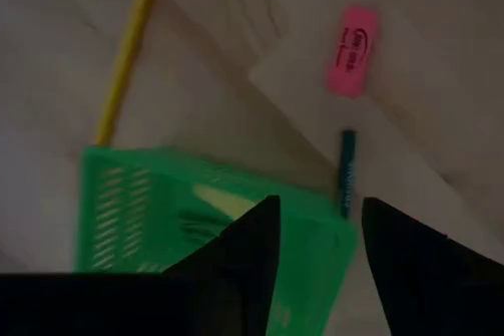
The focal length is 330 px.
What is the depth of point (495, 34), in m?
0.189
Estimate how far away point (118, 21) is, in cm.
21.3
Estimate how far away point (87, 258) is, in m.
0.193
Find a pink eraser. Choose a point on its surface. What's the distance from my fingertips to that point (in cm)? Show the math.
Where the fingertips would meet: at (328, 215), depth ≈ 11.0 cm
Pink eraser: at (354, 50), depth ≈ 19.6 cm
Ahead = object depth - fingertip depth = 19.6 - 11.0 = 8.6 cm
Right of the fingertips ≈ 2.3 cm
Down from the fingertips ≈ -8.4 cm
Straight-line distance = sqrt(ahead^2 + right^2 + down^2) = sqrt(8.6^2 + 2.3^2 + (-8.4)^2) = 12.2 cm
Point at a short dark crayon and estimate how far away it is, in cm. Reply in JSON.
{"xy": [347, 171], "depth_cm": 21.5}
